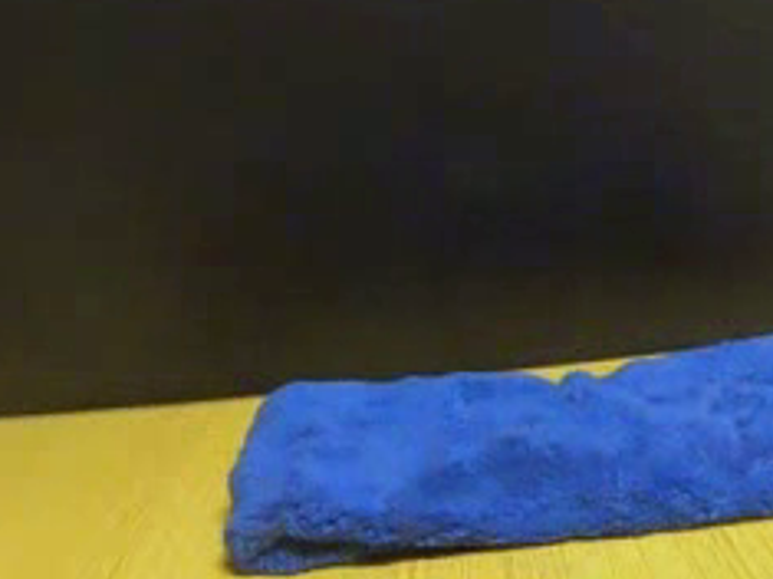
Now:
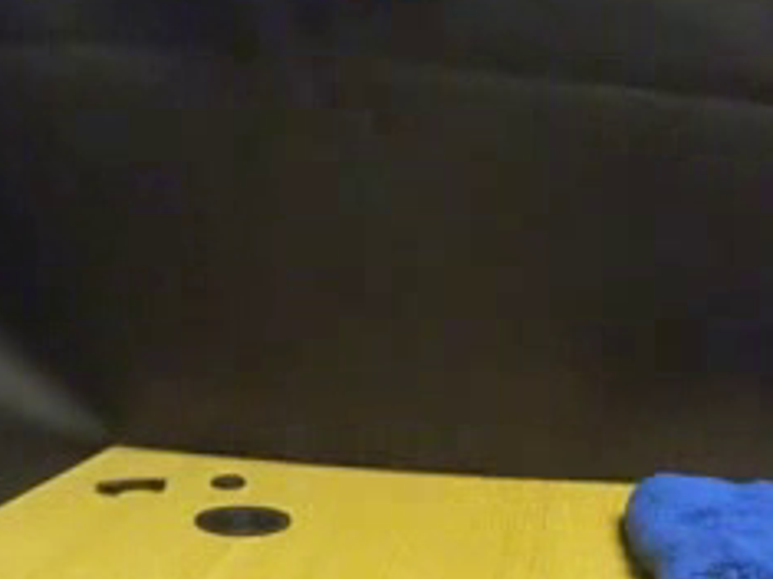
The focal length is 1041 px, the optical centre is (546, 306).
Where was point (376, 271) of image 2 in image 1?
out of view
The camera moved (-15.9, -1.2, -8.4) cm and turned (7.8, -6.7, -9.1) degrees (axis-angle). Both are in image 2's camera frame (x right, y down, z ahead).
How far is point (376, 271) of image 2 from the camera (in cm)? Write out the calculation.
Match in image 1: out of view, so can't triangulate
Depth by eye ≈ 63.7 cm
